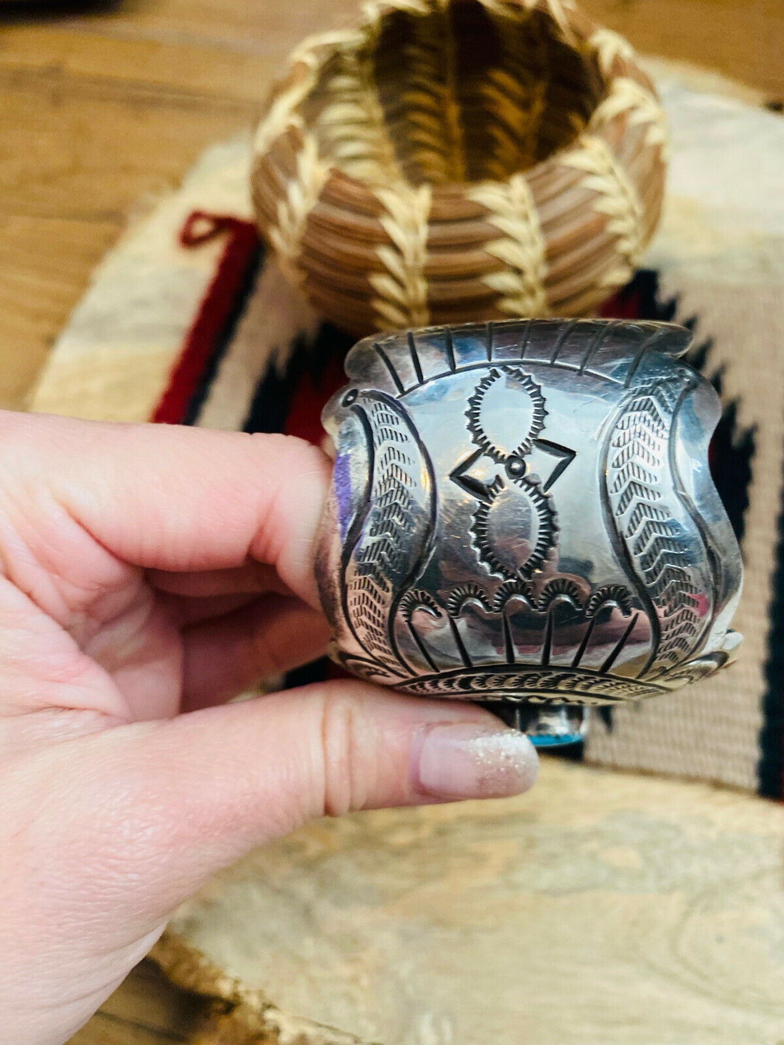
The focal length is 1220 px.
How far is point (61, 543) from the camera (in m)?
0.181
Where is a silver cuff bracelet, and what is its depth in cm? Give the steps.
Position in the image: (527, 517)
Endpoints: (323, 417), (731, 618)
Size in pixels = sqrt((731 - 323)^2 + (618 - 417)^2) = 455 px
Physical size: about 6.0 cm
Depth = focal length * physical size / size in pixels = 1220 * 6.0 / 455 = 16.1 cm
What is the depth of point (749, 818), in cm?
22.1
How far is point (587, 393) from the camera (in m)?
0.160
